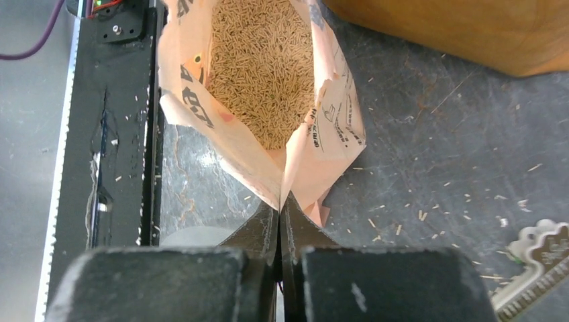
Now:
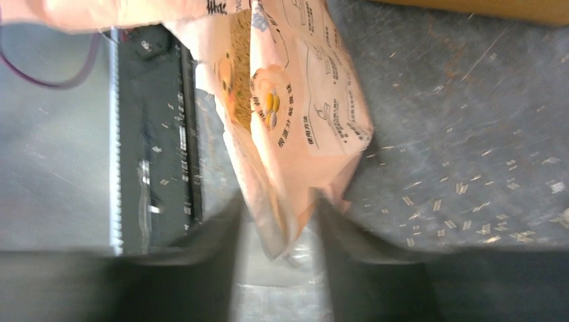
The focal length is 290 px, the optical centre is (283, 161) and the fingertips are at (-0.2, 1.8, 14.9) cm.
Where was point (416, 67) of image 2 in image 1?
[391, 94]
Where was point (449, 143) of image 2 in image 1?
[415, 171]
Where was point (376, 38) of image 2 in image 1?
[356, 61]
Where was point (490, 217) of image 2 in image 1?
[446, 244]
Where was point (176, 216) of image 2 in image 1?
[127, 217]
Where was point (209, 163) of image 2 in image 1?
[173, 164]
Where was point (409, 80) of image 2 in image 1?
[384, 106]
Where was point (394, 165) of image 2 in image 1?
[363, 186]
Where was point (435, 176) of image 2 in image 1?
[399, 201]
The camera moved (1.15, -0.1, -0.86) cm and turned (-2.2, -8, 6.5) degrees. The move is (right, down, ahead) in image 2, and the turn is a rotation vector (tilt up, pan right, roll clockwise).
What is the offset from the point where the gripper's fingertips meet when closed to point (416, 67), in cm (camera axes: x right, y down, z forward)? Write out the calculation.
Match in image 1: (391, 94)
Lens distortion: small
With the camera's turn undone = (391, 94) rotated by (2.2, 8, -6.5) degrees = (432, 62)
Shift in x = 432 − 416 = 16 px
Pixels from centre = 432 − 283 = 149 px
Depth = (focal length × move right − pixels from centre × move ahead) / shift = (290 × 1.15 − 149 × (-0.86)) / 16 = (333.5 − (-128.14)) / 16 = 461.64 / 16 = 28.9 cm
Right of the camera ≈ 13.4 cm
Down from the camera ≈ -9.5 cm
From the fingertips = (right, down, depth) − fingertips = (13.4, -9.5, 28.9) − (-0.2, 1.8, 14.9) = (13.6, -11.3, 14.0) cm
If I closed now, would that point be between the fingertips? no
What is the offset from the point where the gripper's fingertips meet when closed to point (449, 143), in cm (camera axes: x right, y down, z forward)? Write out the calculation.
Match in image 1: (415, 171)
Lens distortion: small
With the camera's turn undone = (415, 171) rotated by (2.2, 8, -6.5) degrees = (467, 142)
Shift in x = 467 − 449 = 18 px
Pixels from centre = 467 − 283 = 184 px
Depth = (focal length × move right − pixels from centre × move ahead) / shift = (290 × 1.15 − 184 × (-0.86)) / 18 = (333.5 − (-158.24)) / 18 = 491.74 / 18 = 27.3 cm
Right of the camera ≈ 15.8 cm
Down from the camera ≈ -1.7 cm
From the fingertips = (right, down, depth) − fingertips = (15.8, -1.7, 27.3) − (-0.2, 1.8, 14.9) = (16.0, -3.5, 12.4) cm
If I closed now, would that point be between the fingertips? no
